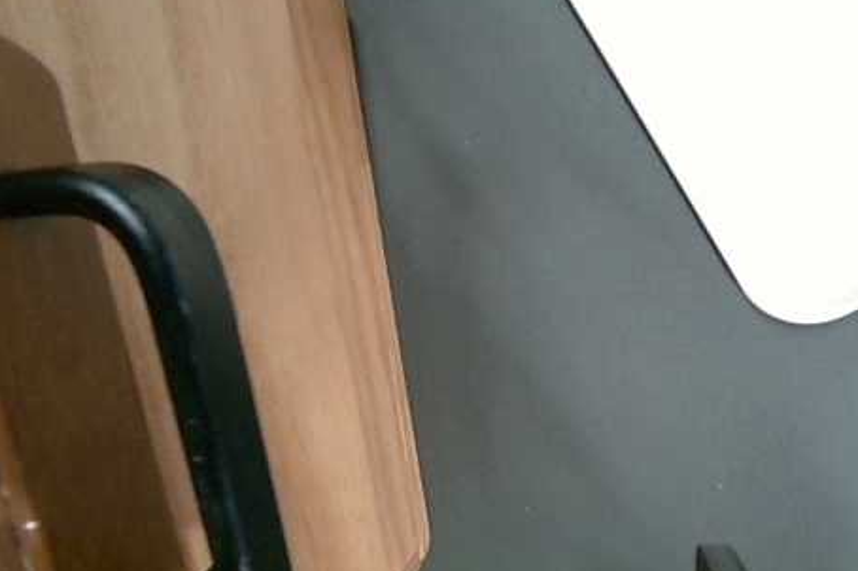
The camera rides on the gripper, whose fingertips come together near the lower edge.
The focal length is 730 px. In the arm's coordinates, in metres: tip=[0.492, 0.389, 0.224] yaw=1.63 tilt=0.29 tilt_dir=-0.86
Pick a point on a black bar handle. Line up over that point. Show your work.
Black bar handle: pixel (218, 424)
Going straight down, the gripper lands at: (608, 276)
Gap right in the picture ≈ -0.029 m
Gap up in the picture ≈ 0.047 m, after correcting for the viewing angle (in raw pixels, the point is below the landing spot)
Picture right, in the arm's axes = (cos(yaw), sin(yaw)) = (cos(1.63), sin(1.63)) = (-0.059, 0.998)
Picture up, in the arm's axes = (-sin(yaw), cos(yaw)) = (-0.998, -0.059)
Move = gap right × picture right + gap up × picture up = -0.029 × (-0.059, 0.998) + 0.047 × (-0.998, -0.059) = (-0.045, -0.032) m
Target = tip + move = (0.492, 0.389) + (-0.045, -0.032) = (0.447, 0.357) m
Length of the move = √((-0.045)² + (-0.032)²) = 0.055 m
Lined up already (within 0.02 m)? 0.055 ≥ 0.02, so no
